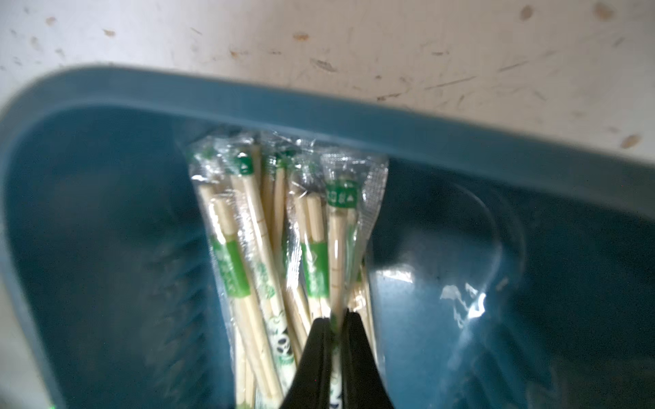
Between point (x=486, y=69) and point (x=325, y=218), how far is it?
A. 1.9 centimetres
B. 7.4 centimetres
C. 3.8 centimetres
D. 1.0 centimetres
B
Give me the depth of point (x=325, y=218).
A. 5.1 centimetres
B. 3.0 centimetres
C. 8.9 centimetres
D. 15.3 centimetres
C
For this image, is point (x=465, y=278) less than 5 centimetres away from the camera?
A. Yes
B. No
B
